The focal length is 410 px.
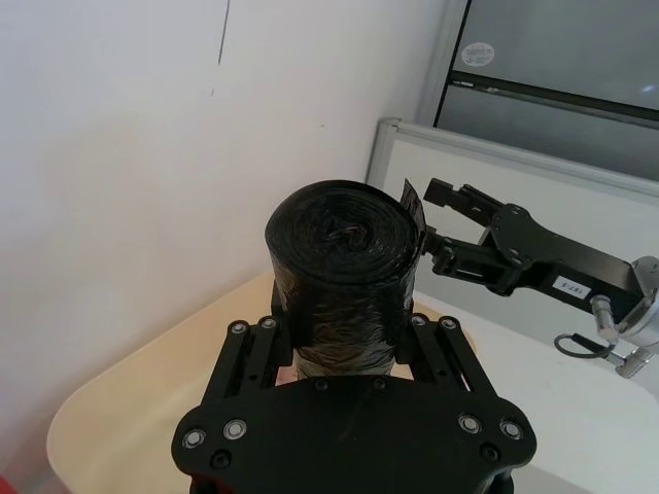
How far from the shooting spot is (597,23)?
2.473ft

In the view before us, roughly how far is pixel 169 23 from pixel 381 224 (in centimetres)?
22.3

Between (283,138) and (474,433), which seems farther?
(283,138)

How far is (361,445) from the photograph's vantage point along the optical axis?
0.11m

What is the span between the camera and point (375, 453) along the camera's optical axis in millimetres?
106

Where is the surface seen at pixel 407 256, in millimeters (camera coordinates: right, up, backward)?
(25, -3, -129)

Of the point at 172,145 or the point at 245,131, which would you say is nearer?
the point at 172,145

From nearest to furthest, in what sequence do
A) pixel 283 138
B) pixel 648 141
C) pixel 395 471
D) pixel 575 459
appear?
1. pixel 395 471
2. pixel 283 138
3. pixel 575 459
4. pixel 648 141

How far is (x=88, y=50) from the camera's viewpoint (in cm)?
22.4

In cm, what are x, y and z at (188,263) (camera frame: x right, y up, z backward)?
(-13.1, -1.5, -37.9)

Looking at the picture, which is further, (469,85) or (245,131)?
(469,85)

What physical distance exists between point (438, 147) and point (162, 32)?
0.55m

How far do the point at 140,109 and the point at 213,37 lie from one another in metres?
0.08

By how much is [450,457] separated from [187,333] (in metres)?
0.33

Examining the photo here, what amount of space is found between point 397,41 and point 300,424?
2.104 feet

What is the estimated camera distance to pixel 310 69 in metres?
0.43

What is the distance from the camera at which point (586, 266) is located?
245mm

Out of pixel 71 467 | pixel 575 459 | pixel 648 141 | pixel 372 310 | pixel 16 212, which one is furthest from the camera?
pixel 648 141

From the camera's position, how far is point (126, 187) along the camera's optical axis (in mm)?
285

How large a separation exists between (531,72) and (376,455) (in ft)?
3.01

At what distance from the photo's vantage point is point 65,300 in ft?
0.91

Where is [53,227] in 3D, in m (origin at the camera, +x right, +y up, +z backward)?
(-0.172, 0.013, -0.250)

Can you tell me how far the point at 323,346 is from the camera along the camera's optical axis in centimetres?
14.6
